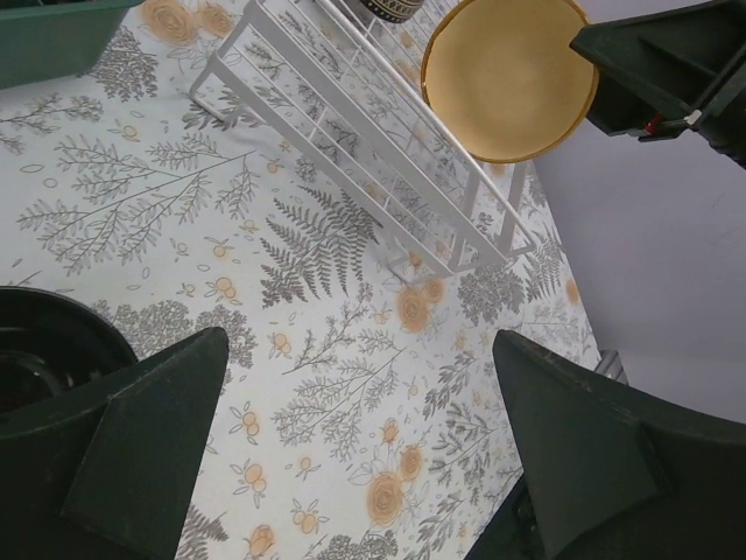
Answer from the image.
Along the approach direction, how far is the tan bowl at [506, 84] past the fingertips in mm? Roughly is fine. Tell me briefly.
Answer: Roughly 229 millimeters.
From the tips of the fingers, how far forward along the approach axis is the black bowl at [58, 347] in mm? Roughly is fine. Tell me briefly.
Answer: The black bowl at [58, 347]: 34 millimeters.
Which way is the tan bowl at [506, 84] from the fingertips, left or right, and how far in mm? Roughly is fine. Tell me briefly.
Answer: Looks like 100 millimeters right.
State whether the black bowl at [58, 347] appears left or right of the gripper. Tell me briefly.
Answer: Looks like left.
